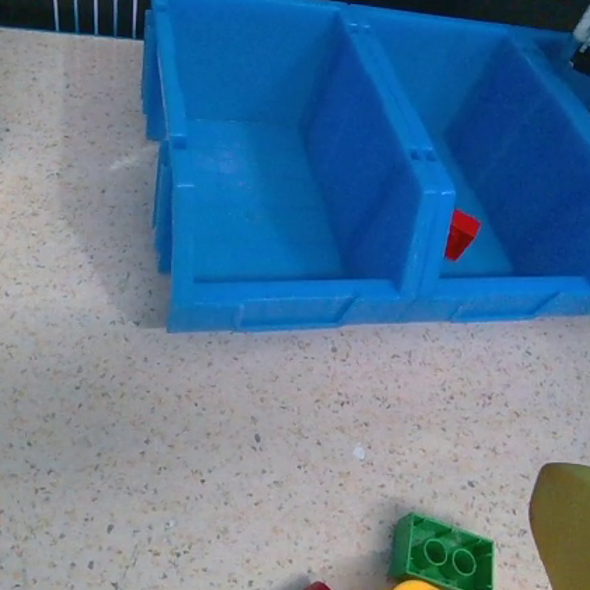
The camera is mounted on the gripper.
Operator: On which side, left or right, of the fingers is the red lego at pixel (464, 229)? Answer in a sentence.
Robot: With respect to the fingers, the red lego at pixel (464, 229) is located on the right.
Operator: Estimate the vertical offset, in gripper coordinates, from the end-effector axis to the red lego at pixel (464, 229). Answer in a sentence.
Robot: The TCP, moving up or down in the end effector's frame to center on the red lego at pixel (464, 229), needs to go 7.5 cm down.
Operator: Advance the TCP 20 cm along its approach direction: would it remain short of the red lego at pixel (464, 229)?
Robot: Yes.
